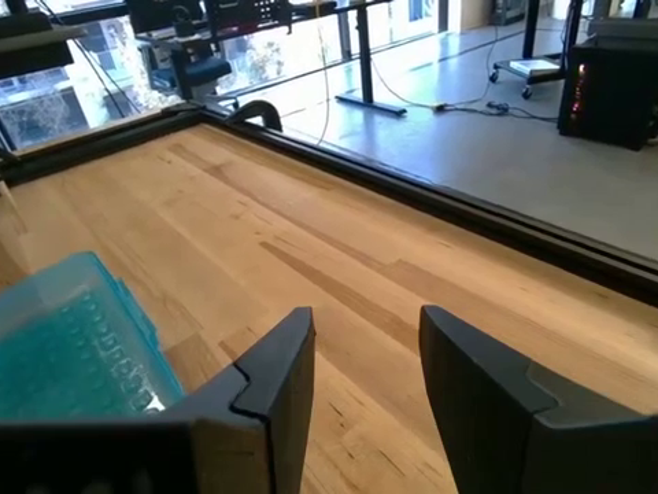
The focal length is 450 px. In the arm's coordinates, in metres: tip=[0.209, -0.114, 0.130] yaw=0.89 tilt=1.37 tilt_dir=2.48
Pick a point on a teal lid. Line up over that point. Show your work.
Teal lid: at (34, 342)
Spot straight below the gripper: below the picture
Gap right in the picture ≈ -0.257 m
Gap up in the picture ≈ 0.166 m
Picture right, in the arm's axes = (cos(yaw), sin(yaw)) = (cos(0.89), sin(0.89)) = (0.629, 0.777)
Picture up, in the arm's axes = (-sin(yaw), cos(yaw)) = (-0.777, 0.629)
Move = gap right * picture right + gap up * picture up = -0.257 * (0.629, 0.777) + 0.166 * (-0.777, 0.629) = (-0.291, -0.095) m
Goal = tip + move = (0.209, -0.114) + (-0.291, -0.095) = (-0.082, -0.209) m
Length of the move = sqrt((-0.291)^2 + (-0.095)^2) = 0.306 m
Already lined up (within 0.02 m)? 0.306 >= 0.02, so no
